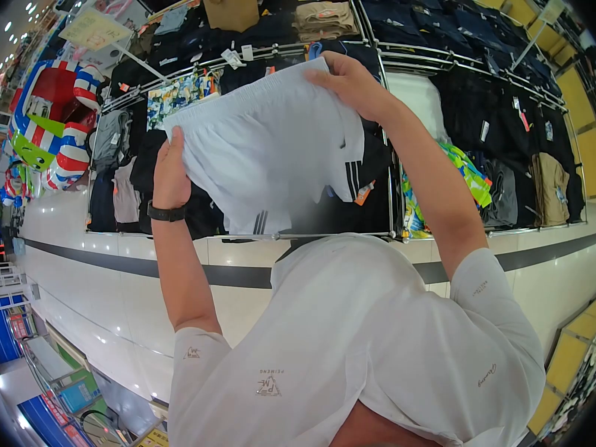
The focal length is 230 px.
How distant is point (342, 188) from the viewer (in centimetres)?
52.4

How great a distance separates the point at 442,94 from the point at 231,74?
913 mm

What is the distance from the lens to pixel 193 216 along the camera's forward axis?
2.407 feet

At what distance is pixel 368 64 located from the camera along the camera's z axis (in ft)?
2.184

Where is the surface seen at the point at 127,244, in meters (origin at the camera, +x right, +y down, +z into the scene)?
(-1.765, 0.237, 1.904)

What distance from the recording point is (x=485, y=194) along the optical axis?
0.589 m

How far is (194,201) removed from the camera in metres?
0.741

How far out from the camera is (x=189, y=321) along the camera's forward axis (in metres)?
0.345

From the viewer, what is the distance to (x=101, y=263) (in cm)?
145.8

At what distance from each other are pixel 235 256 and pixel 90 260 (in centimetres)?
141.8

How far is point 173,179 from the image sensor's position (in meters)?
0.293

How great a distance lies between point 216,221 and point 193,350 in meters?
0.604

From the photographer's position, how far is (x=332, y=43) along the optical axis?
2.122 feet

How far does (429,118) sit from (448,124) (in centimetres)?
8.8

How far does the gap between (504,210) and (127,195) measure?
165.3cm

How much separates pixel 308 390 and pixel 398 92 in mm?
1062

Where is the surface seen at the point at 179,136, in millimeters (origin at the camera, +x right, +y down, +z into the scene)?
(-172, -126, 284)

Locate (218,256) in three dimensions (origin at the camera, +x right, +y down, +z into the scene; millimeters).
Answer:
(-612, 256, 1693)
